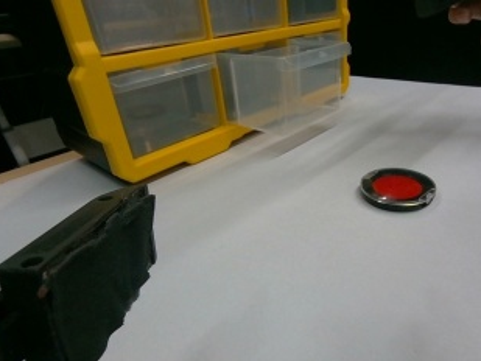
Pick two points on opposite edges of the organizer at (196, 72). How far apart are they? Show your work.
Actual size ≈ 29.5 cm
Edge pixels: (72, 91), (344, 91)
Size in the image = 344 - 72 = 272 px
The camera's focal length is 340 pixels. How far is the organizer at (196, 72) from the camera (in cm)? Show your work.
Depth = focal length · actual size / size in the image = 340 · 29.5 / 272 = 36.9 cm
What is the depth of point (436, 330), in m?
0.171
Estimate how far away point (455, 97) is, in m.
0.525
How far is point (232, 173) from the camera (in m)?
0.346
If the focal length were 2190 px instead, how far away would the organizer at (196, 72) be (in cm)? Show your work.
Depth = focal length · actual size / size in the image = 2190 · 29.5 / 272 = 237.5 cm
